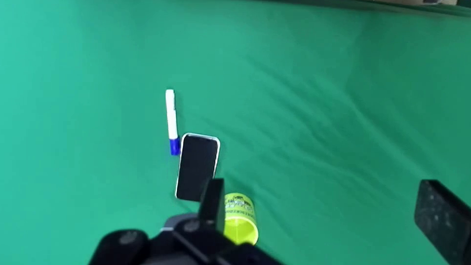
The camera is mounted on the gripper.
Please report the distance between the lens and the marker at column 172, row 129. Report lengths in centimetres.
69.4 cm
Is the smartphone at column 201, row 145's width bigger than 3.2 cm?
Yes
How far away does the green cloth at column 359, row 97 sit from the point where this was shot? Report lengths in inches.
27.8 in
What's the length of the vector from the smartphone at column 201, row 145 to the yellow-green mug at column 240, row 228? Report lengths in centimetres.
19.3 cm
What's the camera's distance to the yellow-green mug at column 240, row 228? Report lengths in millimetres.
750 mm
